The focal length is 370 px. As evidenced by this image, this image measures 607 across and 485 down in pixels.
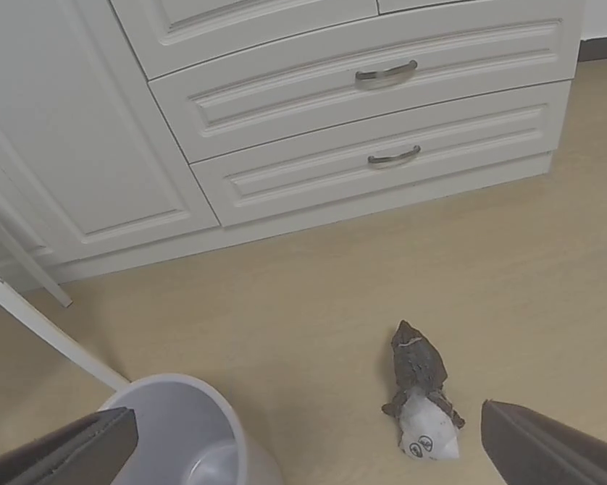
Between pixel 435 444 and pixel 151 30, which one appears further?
pixel 151 30

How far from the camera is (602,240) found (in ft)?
2.196

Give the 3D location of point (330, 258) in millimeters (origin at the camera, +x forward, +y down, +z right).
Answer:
(821, 36, 60)

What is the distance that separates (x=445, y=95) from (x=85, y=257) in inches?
35.81

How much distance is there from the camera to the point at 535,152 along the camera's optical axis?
760mm

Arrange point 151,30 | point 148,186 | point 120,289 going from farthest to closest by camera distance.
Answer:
1. point 120,289
2. point 148,186
3. point 151,30

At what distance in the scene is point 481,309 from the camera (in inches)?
25.71

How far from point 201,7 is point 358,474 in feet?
2.460

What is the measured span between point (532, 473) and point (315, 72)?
62.6 cm

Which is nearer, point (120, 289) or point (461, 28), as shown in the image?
point (461, 28)

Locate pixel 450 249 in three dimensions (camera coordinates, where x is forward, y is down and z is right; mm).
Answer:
(760, 16, 308)

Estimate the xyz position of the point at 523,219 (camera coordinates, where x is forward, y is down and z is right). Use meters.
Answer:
(0.759, -0.047, 0.485)

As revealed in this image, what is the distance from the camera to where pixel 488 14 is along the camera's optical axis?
1.747ft

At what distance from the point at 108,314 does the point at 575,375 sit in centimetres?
98.8

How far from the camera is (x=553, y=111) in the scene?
2.231 ft

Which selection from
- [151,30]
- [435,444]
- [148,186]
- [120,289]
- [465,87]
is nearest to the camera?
[435,444]

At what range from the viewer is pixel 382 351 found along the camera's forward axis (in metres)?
0.652

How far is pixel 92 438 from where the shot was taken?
0.070 m

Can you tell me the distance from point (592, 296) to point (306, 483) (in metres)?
0.608

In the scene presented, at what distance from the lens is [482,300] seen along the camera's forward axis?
66.4 cm

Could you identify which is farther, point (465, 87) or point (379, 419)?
point (465, 87)

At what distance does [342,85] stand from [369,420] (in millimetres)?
563

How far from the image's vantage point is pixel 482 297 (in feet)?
2.192
